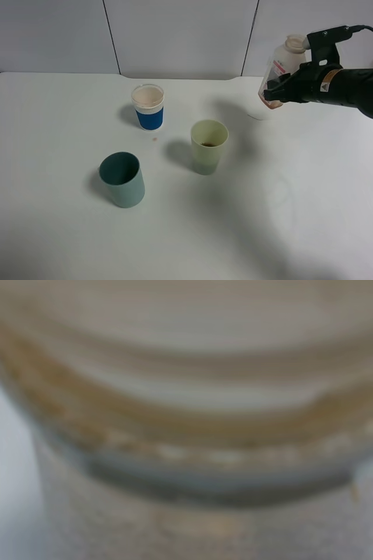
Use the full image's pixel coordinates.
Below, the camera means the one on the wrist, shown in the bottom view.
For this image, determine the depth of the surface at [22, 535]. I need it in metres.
about 0.222m
